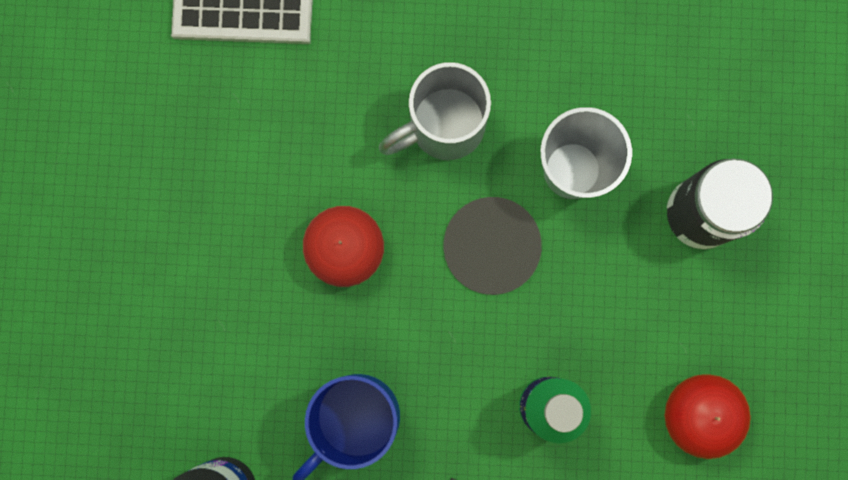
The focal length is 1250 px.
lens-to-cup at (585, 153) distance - 46 in
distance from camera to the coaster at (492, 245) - 46 in
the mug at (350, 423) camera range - 45 in
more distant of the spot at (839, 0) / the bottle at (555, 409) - the spot at (839, 0)
